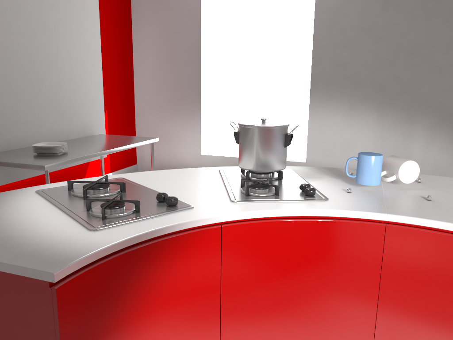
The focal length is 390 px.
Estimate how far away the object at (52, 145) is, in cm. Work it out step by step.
Edge pixels: (32, 145), (67, 144)
Actual size: about 27.1 cm
Apparent size = sqrt((67 - 32)^2 + (145 - 144)^2) = 35 px
Distance from the camera = focal length * actual size / apparent size = 390 * 27.1 / 35 = 302.0 cm
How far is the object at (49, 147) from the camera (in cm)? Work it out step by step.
Edge pixels: (32, 146), (67, 146)
Actual size: about 27.3 cm
Apparent size = 67 - 32 = 35 px
Distance from the camera = focal length * actual size / apparent size = 390 * 27.3 / 35 = 304.2 cm
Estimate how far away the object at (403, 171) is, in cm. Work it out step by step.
Edge pixels: (382, 169), (419, 169)
Actual size: about 13.1 cm
Apparent size = 419 - 382 = 37 px
Distance from the camera = focal length * actual size / apparent size = 390 * 13.1 / 37 = 138.1 cm
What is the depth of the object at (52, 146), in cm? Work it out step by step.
Edge pixels: (32, 145), (67, 145)
Actual size: about 27.3 cm
Apparent size = 67 - 32 = 35 px
Distance from the camera = focal length * actual size / apparent size = 390 * 27.3 / 35 = 304.2 cm
